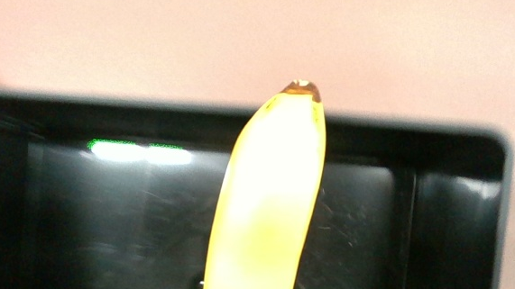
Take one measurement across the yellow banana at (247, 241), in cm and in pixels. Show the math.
True size ≈ 3.4 cm
Endpoints: (210, 234), (301, 251)
Apparent size = √((301 - 210)² + (251 - 234)²) = 93 px
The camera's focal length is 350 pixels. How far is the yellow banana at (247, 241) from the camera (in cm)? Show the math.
Distance from the camera = focal length × true size / apparent size = 350 × 3.4 / 93 = 12.8 cm
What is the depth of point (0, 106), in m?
0.209
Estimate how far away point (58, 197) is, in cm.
28.0
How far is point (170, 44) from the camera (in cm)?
27.0
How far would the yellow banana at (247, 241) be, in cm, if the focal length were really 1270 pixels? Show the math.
Distance from the camera = focal length × true size / apparent size = 1270 × 3.4 / 93 = 46.4 cm
